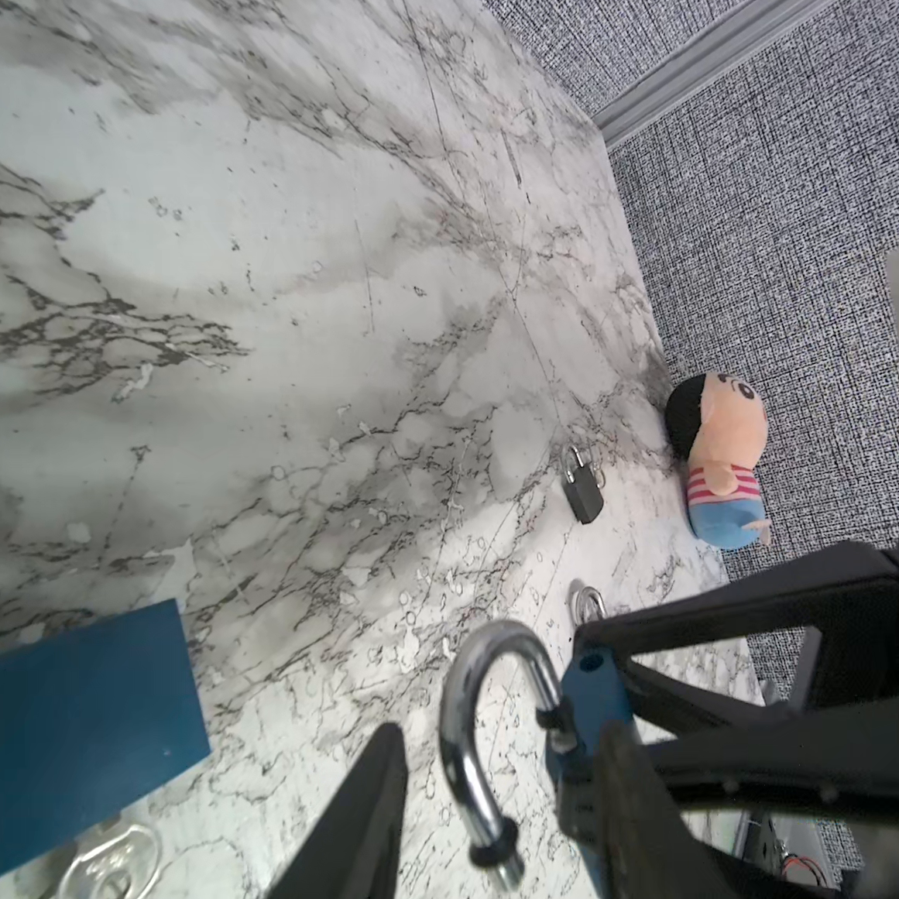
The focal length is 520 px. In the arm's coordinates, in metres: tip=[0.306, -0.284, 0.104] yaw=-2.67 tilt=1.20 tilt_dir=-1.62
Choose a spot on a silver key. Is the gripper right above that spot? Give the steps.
Silver key: at (110, 861)
Where the gripper would land: (218, 750)
Offset right in the image ≈ -0.021 m
Offset up in the image ≈ -0.021 m
Image right, in the arm's axes = (cos(yaw), sin(yaw)) = (cos(-2.67), sin(-2.67)) = (-0.891, -0.454)
Image up, in the arm's axes = (-sin(yaw), cos(yaw)) = (0.454, -0.891)
Move = offset right × image right + offset up × image up = -0.021 × (-0.891, -0.454) + (-0.021) × (0.454, -0.891) = (0.009, 0.028) m
Goal = tip + move = (0.306, -0.284) + (0.009, 0.028) = (0.315, -0.256) m
Distance to move = √(0.009² + 0.028²) = 0.029 m
Lined up (within 0.02 m)? 0.029 ≥ 0.02, so no
